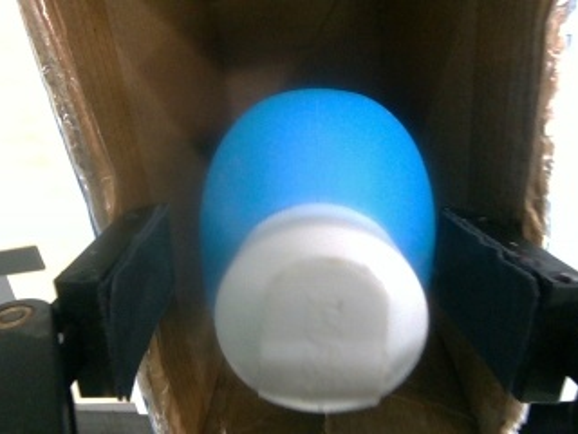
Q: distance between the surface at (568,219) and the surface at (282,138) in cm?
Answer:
My estimate is 25.0 cm.
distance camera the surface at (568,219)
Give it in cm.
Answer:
It's 25.2 cm away.
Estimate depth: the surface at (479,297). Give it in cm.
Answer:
The depth is 7.9 cm.
